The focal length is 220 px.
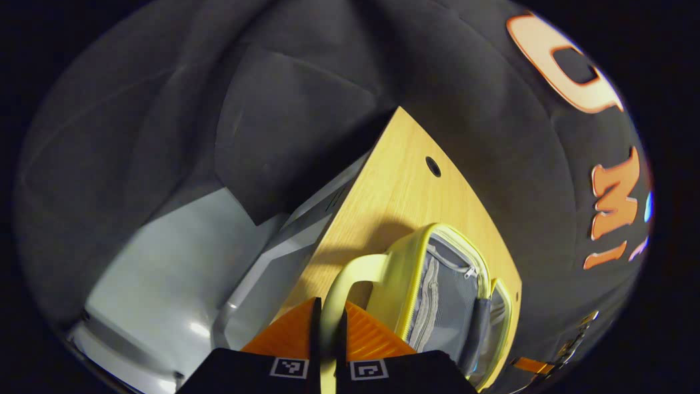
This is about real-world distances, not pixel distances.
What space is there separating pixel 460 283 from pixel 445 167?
0.36 m

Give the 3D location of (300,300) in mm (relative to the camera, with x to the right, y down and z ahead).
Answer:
(-37, 91, 144)

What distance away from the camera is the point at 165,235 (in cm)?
65.1

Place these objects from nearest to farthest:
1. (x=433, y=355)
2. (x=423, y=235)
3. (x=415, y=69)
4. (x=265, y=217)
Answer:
(x=433, y=355) → (x=423, y=235) → (x=415, y=69) → (x=265, y=217)

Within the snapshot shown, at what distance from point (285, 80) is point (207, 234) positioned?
30.81 inches

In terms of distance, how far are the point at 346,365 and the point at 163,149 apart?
566 millimetres

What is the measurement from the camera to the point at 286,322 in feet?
0.31

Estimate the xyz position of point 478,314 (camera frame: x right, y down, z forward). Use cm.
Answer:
(19.9, 19.1, 23.1)

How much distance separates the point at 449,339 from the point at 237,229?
949 millimetres

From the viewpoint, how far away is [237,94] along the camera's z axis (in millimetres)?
426

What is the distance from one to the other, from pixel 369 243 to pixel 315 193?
618 millimetres

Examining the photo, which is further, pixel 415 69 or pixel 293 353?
pixel 415 69

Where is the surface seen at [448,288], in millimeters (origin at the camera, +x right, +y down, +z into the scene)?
(133, 132, 236)

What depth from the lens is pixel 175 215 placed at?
71.3cm

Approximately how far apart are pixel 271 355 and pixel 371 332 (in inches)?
2.12

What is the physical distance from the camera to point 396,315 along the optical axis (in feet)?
0.42

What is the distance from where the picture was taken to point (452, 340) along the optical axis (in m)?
0.20

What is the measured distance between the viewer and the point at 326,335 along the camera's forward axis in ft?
0.31

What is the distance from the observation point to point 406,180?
34.1 cm

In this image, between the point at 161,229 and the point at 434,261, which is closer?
the point at 434,261

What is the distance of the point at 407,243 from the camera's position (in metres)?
0.18

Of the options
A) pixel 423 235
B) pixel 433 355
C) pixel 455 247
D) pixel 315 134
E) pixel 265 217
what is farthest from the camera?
pixel 265 217

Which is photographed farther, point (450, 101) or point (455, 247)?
point (450, 101)
